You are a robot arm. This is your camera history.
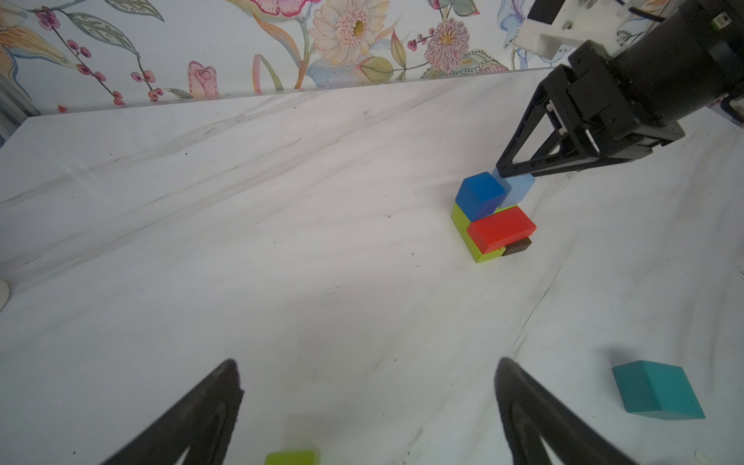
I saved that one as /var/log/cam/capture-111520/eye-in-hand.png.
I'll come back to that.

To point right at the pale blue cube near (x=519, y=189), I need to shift 15.4 centimeters right and 0.1 centimeters up.
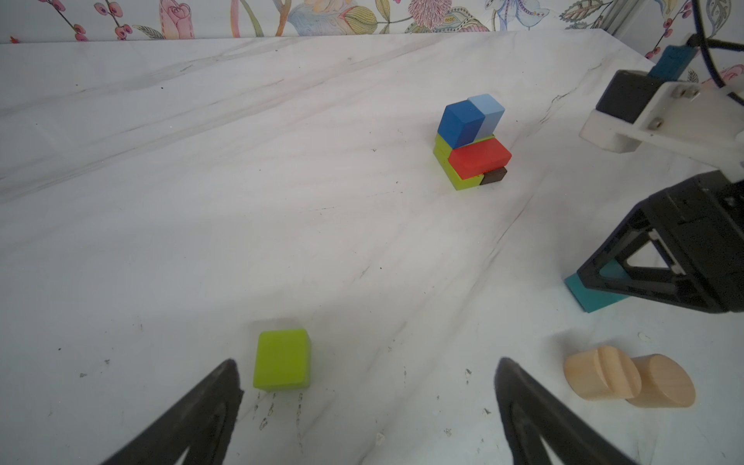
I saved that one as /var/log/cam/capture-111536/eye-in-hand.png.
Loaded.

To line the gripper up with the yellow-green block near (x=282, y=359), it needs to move 5.2 centimeters left.
